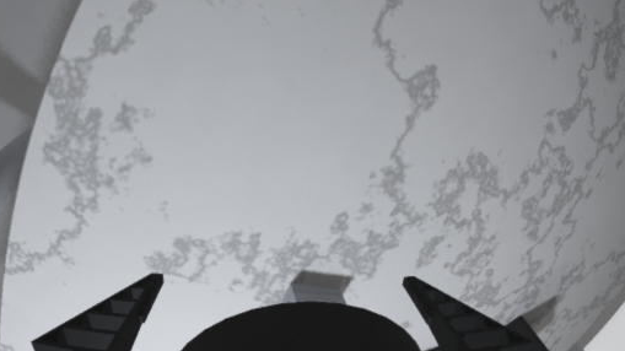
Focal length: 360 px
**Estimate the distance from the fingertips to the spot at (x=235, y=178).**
0.149 m

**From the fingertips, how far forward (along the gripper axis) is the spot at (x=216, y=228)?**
0.152 m

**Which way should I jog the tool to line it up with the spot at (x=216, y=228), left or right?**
left

